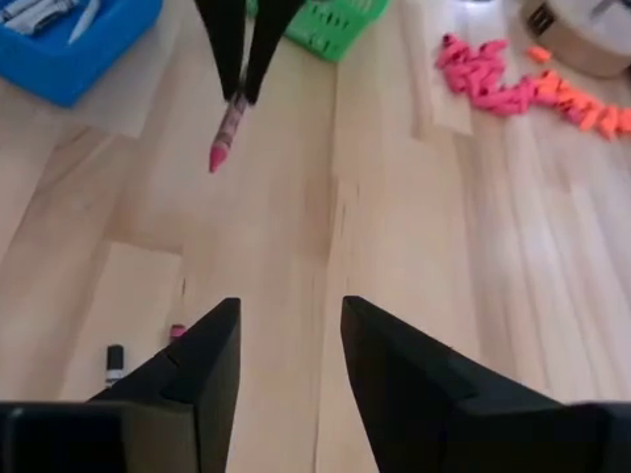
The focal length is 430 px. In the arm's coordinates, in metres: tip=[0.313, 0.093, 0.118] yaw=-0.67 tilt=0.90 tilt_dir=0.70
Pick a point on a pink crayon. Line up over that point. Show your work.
Pink crayon: at (237, 105)
Where the gripper would land: (212, 396)
Gap right in the image ≈ -0.008 m, after correcting for the viewing angle (in raw pixels, the point is right of the landing spot)
Gap up in the image ≈ 0.125 m
Image right, in the arm's axes = (cos(yaw), sin(yaw)) = (cos(-0.67), sin(-0.67)) = (0.784, -0.621)
Image up, in the arm's axes = (-sin(yaw), cos(yaw)) = (0.621, 0.784)
Move = gap right × image right + gap up × image up = -0.008 × (0.784, -0.621) + 0.125 × (0.621, 0.784) = (0.071, 0.103) m
Target = tip + move = (0.313, 0.093) + (0.071, 0.103) = (0.384, 0.196) m
Distance to move = √(0.071² + 0.103²) = 0.125 m
Lined up already (within 0.02 m)? 0.125 ≥ 0.02, so no
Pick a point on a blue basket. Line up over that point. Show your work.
Blue basket: at (53, 67)
Where the gripper would land: (212, 396)
Gap right in the image ≈ -0.110 m
Gap up in the image ≈ 0.169 m
Image right, in the arm's axes = (cos(yaw), sin(yaw)) = (cos(-0.67), sin(-0.67)) = (0.784, -0.621)
Image up, in the arm's axes = (-sin(yaw), cos(yaw)) = (0.621, 0.784)
Move = gap right × image right + gap up × image up = -0.110 × (0.784, -0.621) + 0.169 × (0.621, 0.784) = (0.019, 0.201) m
Target = tip + move = (0.313, 0.093) + (0.019, 0.201) = (0.332, 0.294) m
Distance to move = √(0.019² + 0.201²) = 0.202 m
Lined up already (within 0.02 m)? 0.202 ≥ 0.02, so no
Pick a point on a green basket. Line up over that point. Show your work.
Green basket: at (327, 25)
Where the gripper would land: (212, 396)
Gap right in the image ≈ 0.073 m
Gap up in the image ≈ 0.283 m
Image right, in the arm's axes = (cos(yaw), sin(yaw)) = (cos(-0.67), sin(-0.67)) = (0.784, -0.621)
Image up, in the arm's axes = (-sin(yaw), cos(yaw)) = (0.621, 0.784)
Move = gap right × image right + gap up × image up = 0.073 × (0.784, -0.621) + 0.283 × (0.621, 0.784) = (0.233, 0.177) m
Target = tip + move = (0.313, 0.093) + (0.233, 0.177) = (0.546, 0.270) m
Distance to move = √(0.233² + 0.177²) = 0.293 m
Lined up already (within 0.02 m)? 0.293 ≥ 0.02, so no
